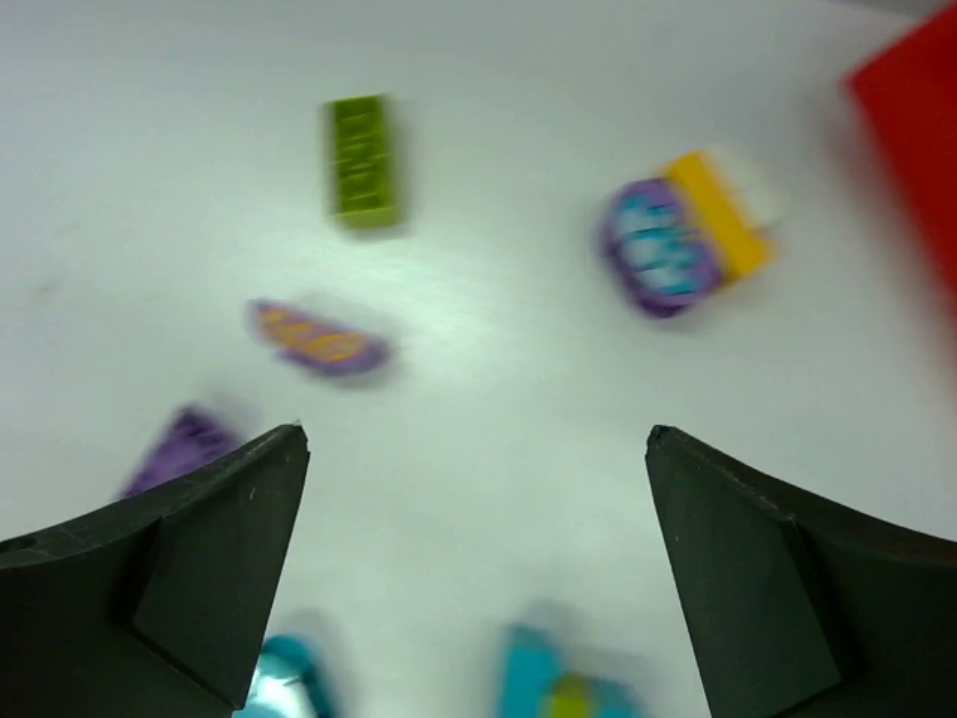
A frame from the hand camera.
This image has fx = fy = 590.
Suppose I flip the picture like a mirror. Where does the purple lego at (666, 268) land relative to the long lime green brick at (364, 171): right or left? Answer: left
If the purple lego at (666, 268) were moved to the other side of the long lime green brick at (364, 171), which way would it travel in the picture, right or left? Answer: left
